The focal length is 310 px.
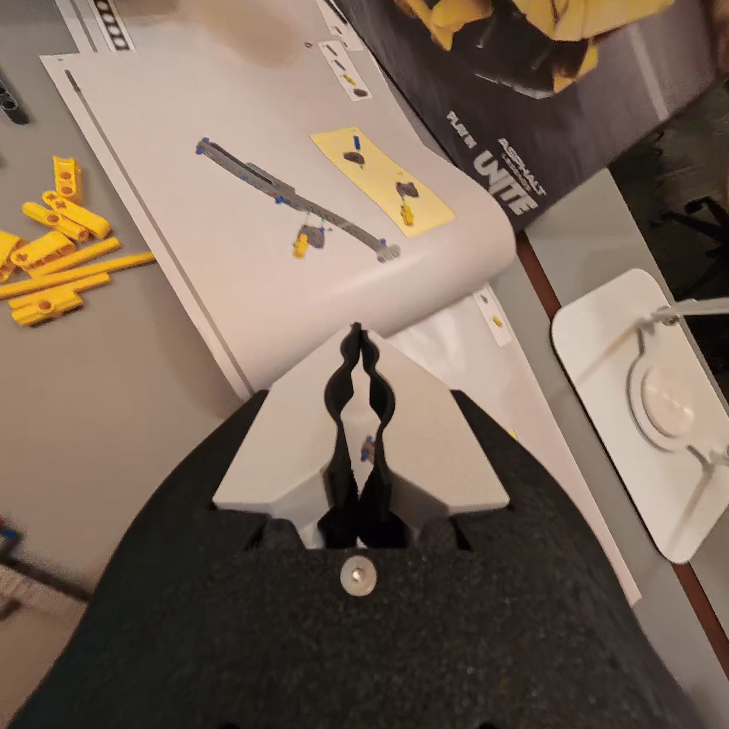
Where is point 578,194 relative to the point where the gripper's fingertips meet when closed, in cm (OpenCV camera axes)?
(20.9, -15.0, 14.5)

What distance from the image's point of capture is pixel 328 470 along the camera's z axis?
0.071 metres

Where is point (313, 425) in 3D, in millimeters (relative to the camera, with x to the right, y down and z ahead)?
(-14, 16, 83)

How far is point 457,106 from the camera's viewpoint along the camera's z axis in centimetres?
22.1

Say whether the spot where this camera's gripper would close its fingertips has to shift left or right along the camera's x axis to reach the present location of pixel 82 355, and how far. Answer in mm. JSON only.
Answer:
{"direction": "left", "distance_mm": 134}

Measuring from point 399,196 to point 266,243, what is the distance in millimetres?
77

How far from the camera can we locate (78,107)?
0.164m

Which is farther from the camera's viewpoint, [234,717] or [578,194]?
[578,194]

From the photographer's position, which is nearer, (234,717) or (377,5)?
(234,717)

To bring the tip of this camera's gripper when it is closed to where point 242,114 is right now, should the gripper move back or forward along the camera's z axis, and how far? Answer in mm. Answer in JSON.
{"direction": "forward", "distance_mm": 42}

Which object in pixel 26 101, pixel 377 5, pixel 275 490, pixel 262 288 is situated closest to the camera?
pixel 275 490

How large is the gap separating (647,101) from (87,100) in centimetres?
29.7

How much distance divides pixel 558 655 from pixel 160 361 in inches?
7.05

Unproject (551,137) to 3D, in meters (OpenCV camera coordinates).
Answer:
(0.119, -0.145, 0.194)

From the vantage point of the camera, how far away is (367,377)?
18.7cm

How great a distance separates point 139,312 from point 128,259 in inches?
1.07

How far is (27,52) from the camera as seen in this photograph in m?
0.163

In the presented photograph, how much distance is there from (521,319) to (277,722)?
259 millimetres

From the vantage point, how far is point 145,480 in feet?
0.477

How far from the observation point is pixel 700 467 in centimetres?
27.4

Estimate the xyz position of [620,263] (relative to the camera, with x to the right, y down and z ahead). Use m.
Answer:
(0.250, -0.098, 0.299)

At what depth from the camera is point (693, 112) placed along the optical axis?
1894mm

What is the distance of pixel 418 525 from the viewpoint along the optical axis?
0.070 m

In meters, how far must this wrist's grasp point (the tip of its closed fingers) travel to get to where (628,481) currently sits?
0.253

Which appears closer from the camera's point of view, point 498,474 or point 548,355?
point 498,474

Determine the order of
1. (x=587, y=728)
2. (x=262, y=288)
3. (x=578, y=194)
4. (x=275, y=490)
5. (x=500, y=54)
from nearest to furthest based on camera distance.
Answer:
1. (x=587, y=728)
2. (x=275, y=490)
3. (x=262, y=288)
4. (x=500, y=54)
5. (x=578, y=194)

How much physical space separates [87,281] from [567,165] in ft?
0.934
